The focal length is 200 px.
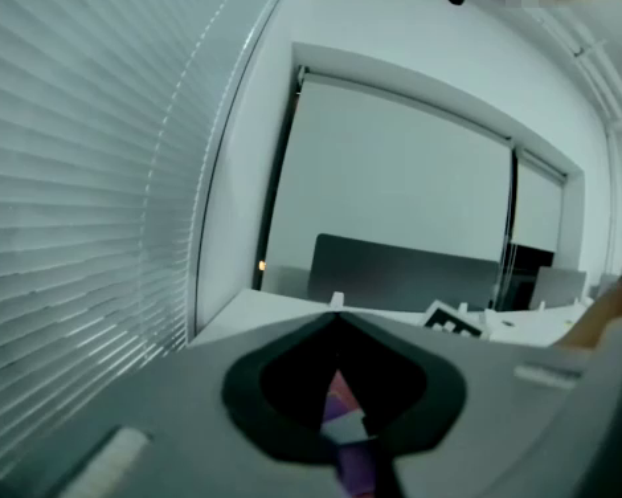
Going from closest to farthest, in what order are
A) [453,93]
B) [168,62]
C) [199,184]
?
[168,62] < [199,184] < [453,93]

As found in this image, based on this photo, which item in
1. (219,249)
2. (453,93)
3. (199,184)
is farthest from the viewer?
(453,93)

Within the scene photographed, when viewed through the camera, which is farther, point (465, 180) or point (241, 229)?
point (465, 180)

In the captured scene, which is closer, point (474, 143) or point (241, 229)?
point (241, 229)

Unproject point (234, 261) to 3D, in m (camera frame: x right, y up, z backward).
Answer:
(-0.250, -0.045, -0.649)

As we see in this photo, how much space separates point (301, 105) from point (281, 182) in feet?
1.210

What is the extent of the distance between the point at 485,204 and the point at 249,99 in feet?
3.919

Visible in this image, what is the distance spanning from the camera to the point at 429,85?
645 mm

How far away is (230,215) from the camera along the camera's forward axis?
1.821ft

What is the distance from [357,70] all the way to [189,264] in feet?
3.300

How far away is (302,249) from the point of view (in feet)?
2.777

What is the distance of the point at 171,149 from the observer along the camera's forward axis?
0.911 ft

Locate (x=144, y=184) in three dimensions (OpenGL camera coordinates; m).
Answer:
(-0.256, 0.087, -0.249)

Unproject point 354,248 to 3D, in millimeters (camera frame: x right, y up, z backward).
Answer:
(146, 0, -670)

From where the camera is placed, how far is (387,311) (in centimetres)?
70.9

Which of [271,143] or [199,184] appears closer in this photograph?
[199,184]

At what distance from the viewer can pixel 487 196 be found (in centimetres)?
82.5

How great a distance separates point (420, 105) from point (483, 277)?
0.884 m

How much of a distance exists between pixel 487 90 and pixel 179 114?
1306mm

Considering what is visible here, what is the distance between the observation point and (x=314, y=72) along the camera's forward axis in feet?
2.396

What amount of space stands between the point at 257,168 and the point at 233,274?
1.232ft

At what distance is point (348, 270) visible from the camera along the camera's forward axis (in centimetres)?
68.3

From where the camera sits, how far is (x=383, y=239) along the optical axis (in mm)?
850
